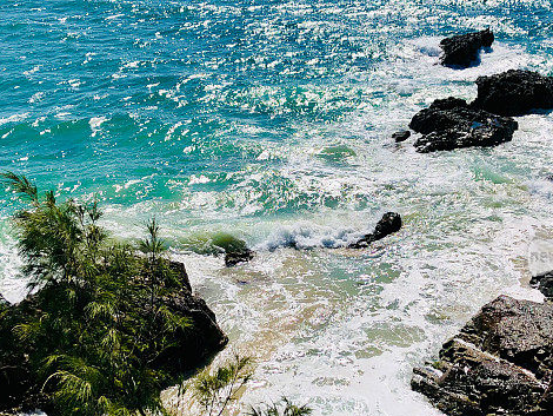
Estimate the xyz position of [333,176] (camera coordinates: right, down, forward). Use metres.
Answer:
(2.66, -1.44, 28.59)

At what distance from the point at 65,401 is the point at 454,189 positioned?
22025 mm

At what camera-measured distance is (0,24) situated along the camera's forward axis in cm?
5010

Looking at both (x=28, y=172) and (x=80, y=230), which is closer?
(x=80, y=230)

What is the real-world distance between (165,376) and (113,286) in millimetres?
1463

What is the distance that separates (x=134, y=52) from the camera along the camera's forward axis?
148 feet

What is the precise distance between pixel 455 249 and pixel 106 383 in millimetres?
17382

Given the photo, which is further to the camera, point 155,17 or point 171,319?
point 155,17

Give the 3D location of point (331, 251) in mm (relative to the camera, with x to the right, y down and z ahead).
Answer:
(2091, 1665, 23323)

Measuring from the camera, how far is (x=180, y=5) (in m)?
55.2

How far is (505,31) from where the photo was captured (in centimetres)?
4630

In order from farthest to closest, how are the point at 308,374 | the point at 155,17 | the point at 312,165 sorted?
the point at 155,17, the point at 312,165, the point at 308,374

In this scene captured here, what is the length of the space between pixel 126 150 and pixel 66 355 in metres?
25.9

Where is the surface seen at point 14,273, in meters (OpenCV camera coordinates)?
(-9.51, 2.44, 23.10)

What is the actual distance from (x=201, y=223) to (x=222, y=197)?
88.7 inches

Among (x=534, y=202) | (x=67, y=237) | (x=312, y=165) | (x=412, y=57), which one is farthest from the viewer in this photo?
(x=412, y=57)

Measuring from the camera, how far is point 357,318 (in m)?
19.3

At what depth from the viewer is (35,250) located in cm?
811

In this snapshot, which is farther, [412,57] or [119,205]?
[412,57]

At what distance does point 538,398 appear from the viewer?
13942 mm

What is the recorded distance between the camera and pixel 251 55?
43.9 meters

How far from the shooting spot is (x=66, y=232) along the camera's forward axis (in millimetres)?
8044

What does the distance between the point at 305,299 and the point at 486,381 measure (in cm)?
716
